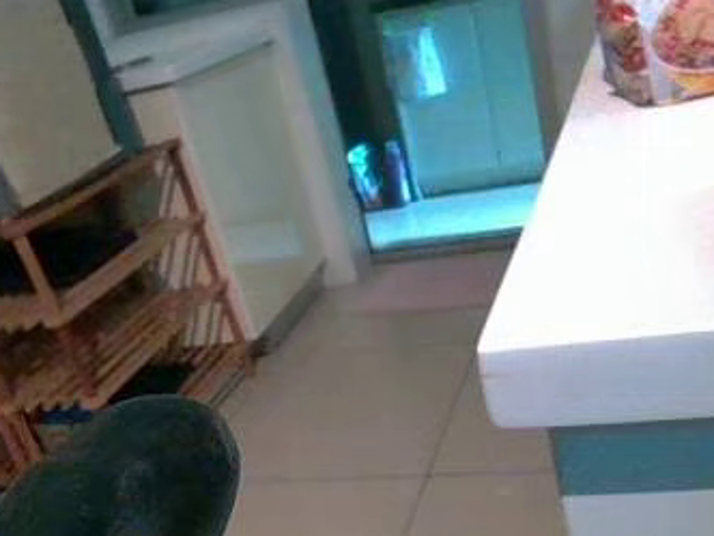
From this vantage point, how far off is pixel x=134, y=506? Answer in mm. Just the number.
76

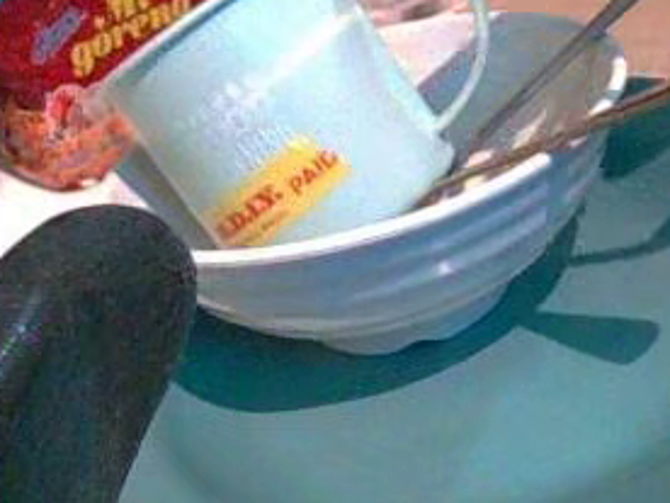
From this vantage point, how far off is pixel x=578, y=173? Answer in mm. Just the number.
241

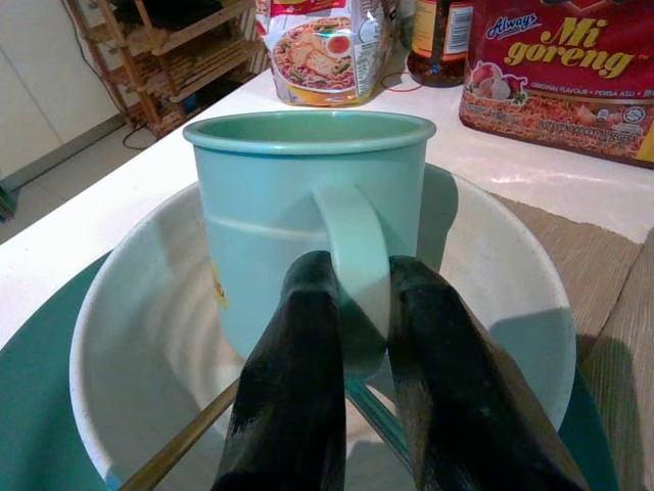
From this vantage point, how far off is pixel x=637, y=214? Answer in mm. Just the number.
237

